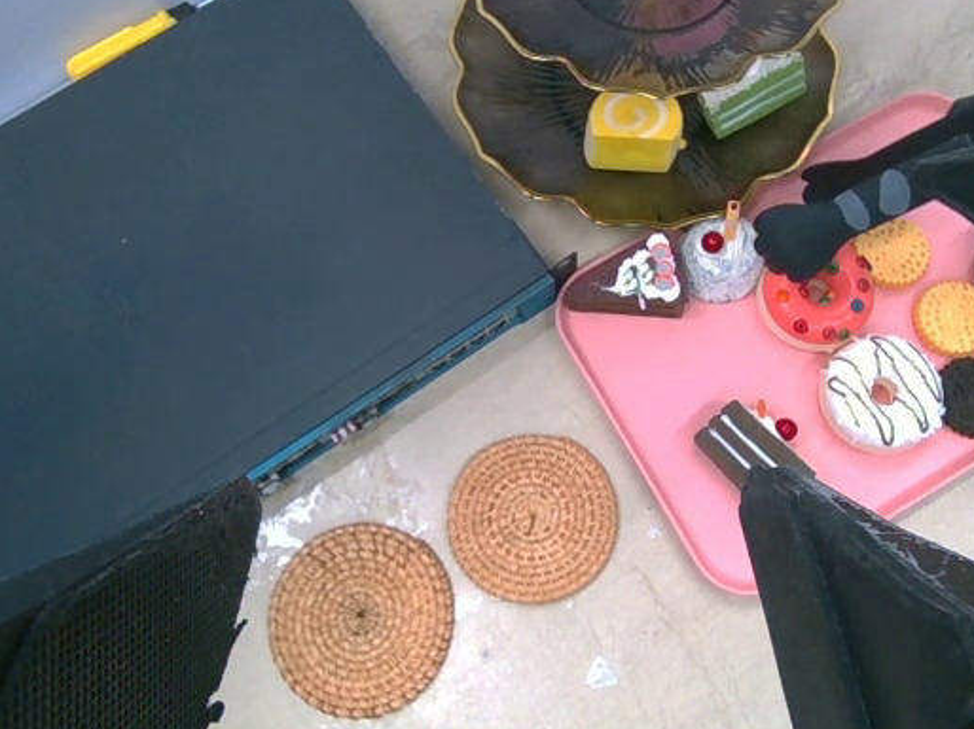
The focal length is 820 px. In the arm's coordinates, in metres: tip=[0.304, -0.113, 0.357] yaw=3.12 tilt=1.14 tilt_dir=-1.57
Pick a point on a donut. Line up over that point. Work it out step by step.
Donut: pixel (813, 311)
Where the gripper would land: (566, 568)
Gap right in the image ≈ 0.146 m
Gap up in the image ≈ 0.145 m
Image right, in the arm's axes = (cos(yaw), sin(yaw)) = (cos(3.12), sin(3.12)) = (-1.000, 0.022)
Image up, in the arm's axes = (-sin(yaw), cos(yaw)) = (-0.022, -1.000)
Move = gap right × image right + gap up × image up = 0.146 × (-1.000, 0.022) + 0.145 × (-0.022, -1.000) = (-0.149, -0.142) m
Goal = tip + move = (0.304, -0.113) + (-0.149, -0.142) = (0.155, -0.255) m
Distance to move = √((-0.149)² + (-0.142)²) = 0.206 m
Lined up before the move (within 0.02 m)? 0.206 ≥ 0.02, so no
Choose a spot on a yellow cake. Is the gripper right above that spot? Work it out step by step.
Yellow cake: pixel (635, 124)
Where the gripper would land: (566, 568)
Gap right in the image ≈ 0.042 m
Gap up in the image ≈ 0.260 m
Image right, in the arm's axes = (cos(yaw), sin(yaw)) = (cos(3.12), sin(3.12)) = (-1.000, 0.022)
Image up, in the arm's axes = (-sin(yaw), cos(yaw)) = (-0.022, -1.000)
Move = gap right × image right + gap up × image up = 0.042 × (-1.000, 0.022) + 0.260 × (-0.022, -1.000) = (-0.048, -0.259) m
Goal = tip + move = (0.304, -0.113) + (-0.048, -0.259) = (0.256, -0.372) m
Distance to move = √((-0.048)² + (-0.259)²) = 0.263 m
Lined up (within 0.02 m)? 0.263 ≥ 0.02, so no
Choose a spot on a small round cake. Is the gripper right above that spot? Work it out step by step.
Small round cake: pixel (719, 264)
Where the gripper would land: (566, 568)
Gap right in the image ≈ 0.091 m
Gap up in the image ≈ 0.173 m
Image right, in the arm's axes = (cos(yaw), sin(yaw)) = (cos(3.12), sin(3.12)) = (-1.000, 0.022)
Image up, in the arm's axes = (-sin(yaw), cos(yaw)) = (-0.022, -1.000)
Move = gap right × image right + gap up × image up = 0.091 × (-1.000, 0.022) + 0.173 × (-0.022, -1.000) = (-0.095, -0.171) m
Goal = tip + move = (0.304, -0.113) + (-0.095, -0.171) = (0.209, -0.284) m
Distance to move = √((-0.095)² + (-0.171)²) = 0.196 m
Lined up (within 0.02 m)? 0.196 ≥ 0.02, so no
